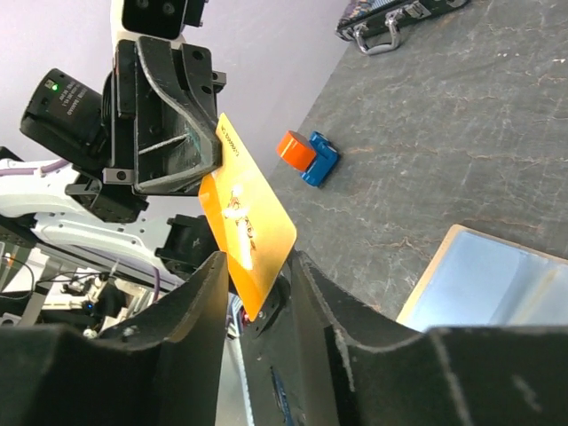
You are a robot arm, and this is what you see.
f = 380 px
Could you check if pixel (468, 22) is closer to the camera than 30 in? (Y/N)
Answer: Y
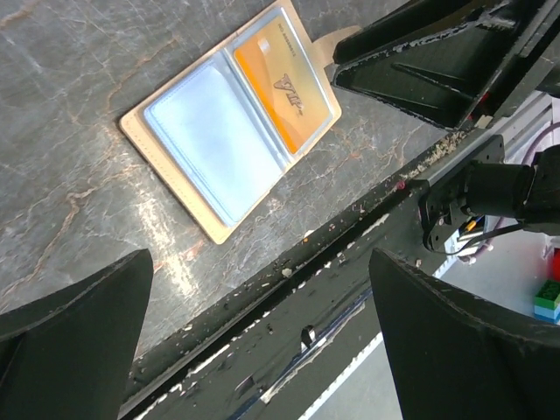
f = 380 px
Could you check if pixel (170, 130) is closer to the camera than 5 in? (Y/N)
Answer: N
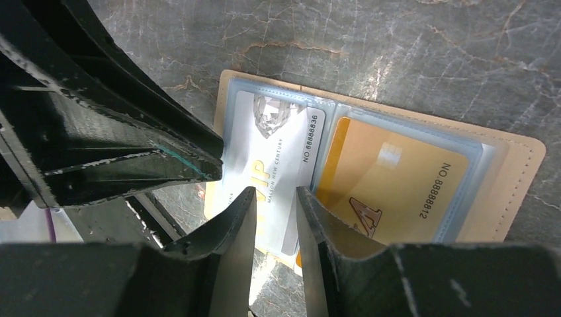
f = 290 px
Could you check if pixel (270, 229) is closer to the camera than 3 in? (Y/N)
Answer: N
